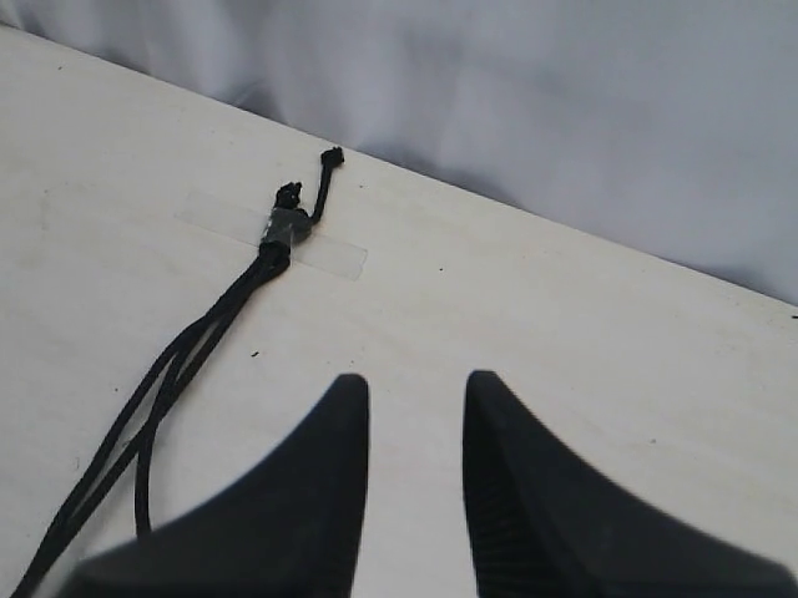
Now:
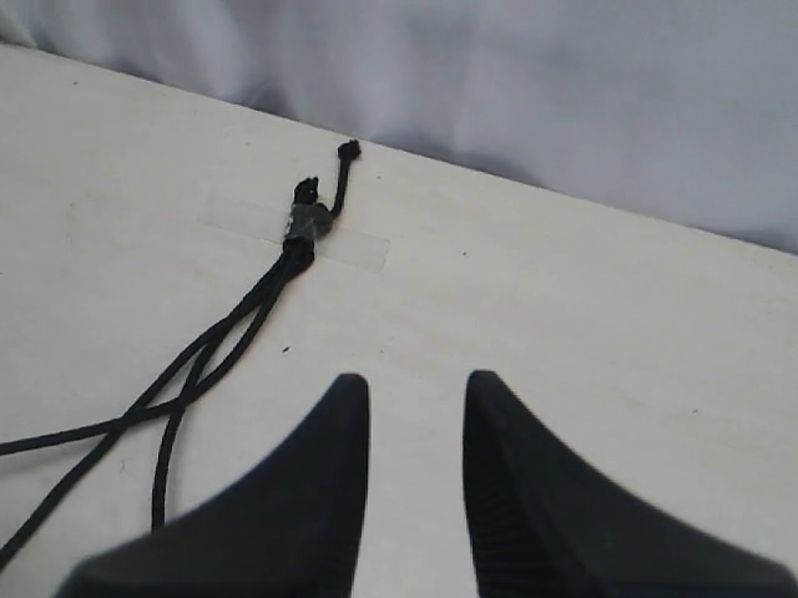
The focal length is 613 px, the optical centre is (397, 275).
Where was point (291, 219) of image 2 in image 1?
[269, 223]
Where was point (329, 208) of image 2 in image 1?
[309, 214]
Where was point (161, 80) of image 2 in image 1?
[149, 72]
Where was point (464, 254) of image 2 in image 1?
[441, 270]
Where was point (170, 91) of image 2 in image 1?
[157, 84]
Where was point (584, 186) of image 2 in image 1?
[564, 211]
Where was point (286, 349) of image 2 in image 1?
[255, 354]
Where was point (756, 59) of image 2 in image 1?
[738, 100]
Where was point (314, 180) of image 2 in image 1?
[297, 185]
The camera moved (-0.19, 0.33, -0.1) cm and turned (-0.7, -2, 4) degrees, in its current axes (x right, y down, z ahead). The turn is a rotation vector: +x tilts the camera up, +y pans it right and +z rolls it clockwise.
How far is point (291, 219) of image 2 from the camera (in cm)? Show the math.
Same point in image 1: (269, 223)
Lens distortion: small
Corrected for the turn = (269, 223) rotated by (0.7, 2, -4) degrees = (287, 224)
Parallax in y = 224 - 219 = 5 px, too small to triangulate
Depth ≈ 44.6 cm
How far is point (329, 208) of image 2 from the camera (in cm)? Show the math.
Same point in image 1: (309, 214)
Lens distortion: small
Corrected for the turn = (309, 214) rotated by (0.7, 2, -4) degrees = (326, 212)
Parallax in y = 212 - 208 = 4 px, too small to triangulate
Depth ≈ 47.2 cm
